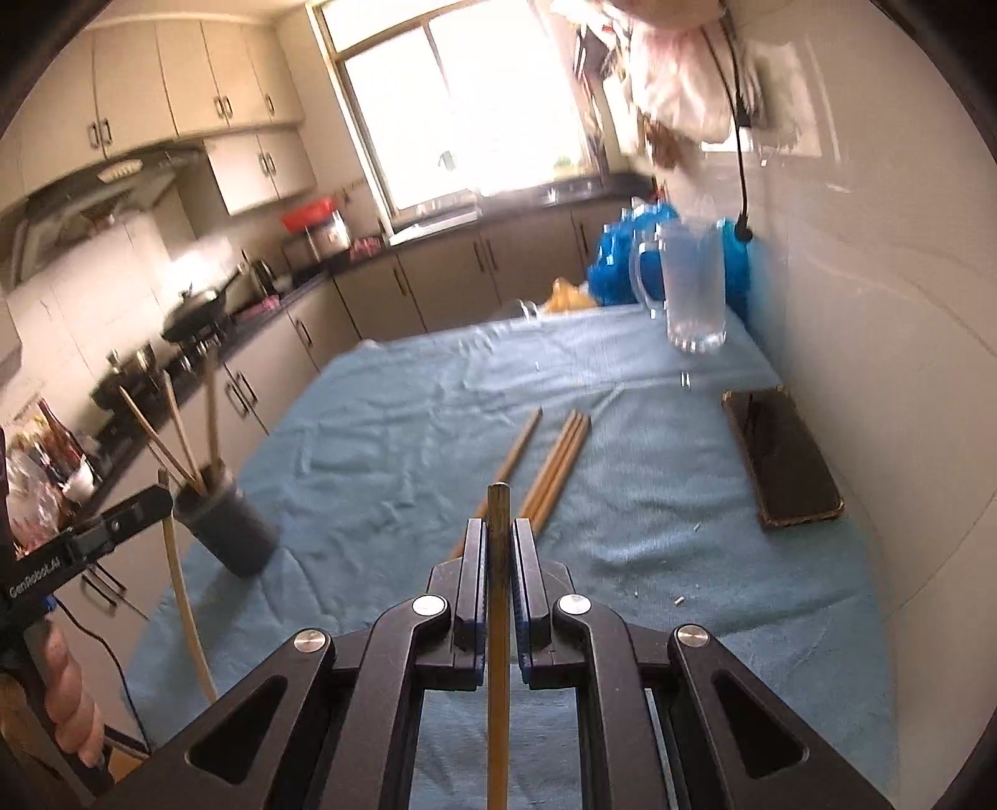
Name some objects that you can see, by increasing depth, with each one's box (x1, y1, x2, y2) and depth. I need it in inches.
black smartphone: [722, 386, 844, 528]; 9.2 in
gray cup: [173, 465, 279, 578]; 11.4 in
clear plastic pitcher: [631, 219, 726, 353]; 14.1 in
blue plastic bag: [587, 202, 750, 325]; 28.8 in
yellow plastic bag: [543, 278, 597, 313]; 33.9 in
metal cooking pot: [161, 267, 243, 344]; 41.3 in
metal cooking pot: [282, 211, 351, 272]; 57.2 in
red plastic basin: [281, 197, 338, 234]; 65.6 in

